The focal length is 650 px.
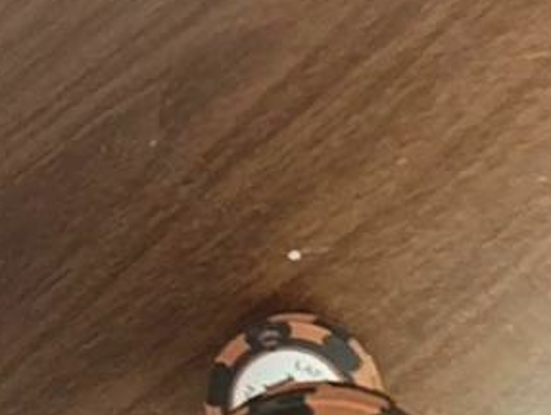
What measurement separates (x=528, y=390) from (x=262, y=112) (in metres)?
0.106

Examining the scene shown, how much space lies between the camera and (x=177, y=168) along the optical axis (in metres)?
0.176

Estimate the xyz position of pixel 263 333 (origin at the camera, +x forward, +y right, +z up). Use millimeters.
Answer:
(149, -3, -29)

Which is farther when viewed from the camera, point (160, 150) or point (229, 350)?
point (160, 150)

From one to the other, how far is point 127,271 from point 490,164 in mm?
103

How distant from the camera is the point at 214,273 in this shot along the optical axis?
17.3 centimetres

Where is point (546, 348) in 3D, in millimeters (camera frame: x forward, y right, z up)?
(163, 72, -40)

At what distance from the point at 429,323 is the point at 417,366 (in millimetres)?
12

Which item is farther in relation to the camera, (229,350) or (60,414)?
(60,414)

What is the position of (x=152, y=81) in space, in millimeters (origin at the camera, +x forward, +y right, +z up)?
(178, -35, 35)

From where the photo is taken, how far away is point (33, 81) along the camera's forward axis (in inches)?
7.18

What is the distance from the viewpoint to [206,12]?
0.178 metres

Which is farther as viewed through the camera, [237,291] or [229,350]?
[237,291]

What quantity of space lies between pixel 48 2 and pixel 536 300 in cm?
16.6

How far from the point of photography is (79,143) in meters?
0.179

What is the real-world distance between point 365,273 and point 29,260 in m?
0.095

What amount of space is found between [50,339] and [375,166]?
0.104 m

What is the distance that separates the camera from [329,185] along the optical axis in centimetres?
17.1

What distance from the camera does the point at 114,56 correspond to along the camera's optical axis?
0.590 feet

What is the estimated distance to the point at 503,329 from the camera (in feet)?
0.539

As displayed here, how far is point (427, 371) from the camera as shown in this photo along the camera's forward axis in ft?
0.544
